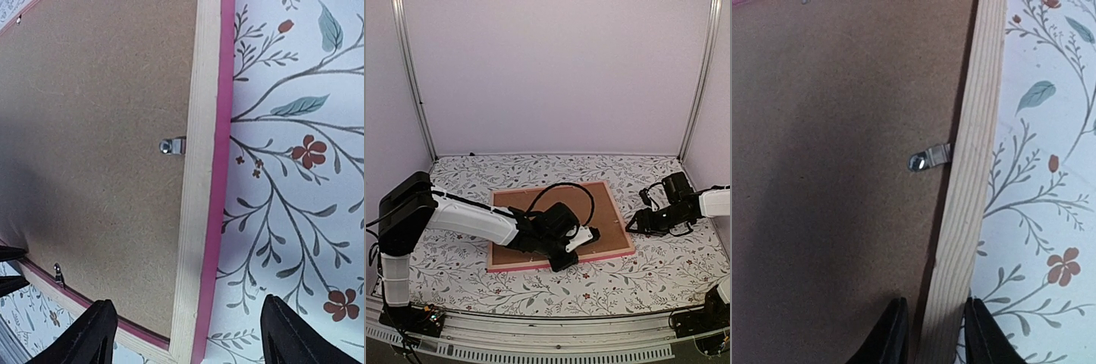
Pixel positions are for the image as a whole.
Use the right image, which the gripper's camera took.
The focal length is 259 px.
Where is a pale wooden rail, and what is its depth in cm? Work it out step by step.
Location: (973, 152)
Edge pixels: (949, 179), (986, 186)
Apparent size = √((986 - 949)² + (186 - 179)²) = 38 px
Actual size ≈ 1.6 cm
Distance from the camera = focal length × actual size / apparent size = 259 × 1.6 / 38 = 10.9 cm
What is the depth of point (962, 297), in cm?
9.9
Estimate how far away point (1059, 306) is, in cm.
10.1
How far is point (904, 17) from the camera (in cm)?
12.0
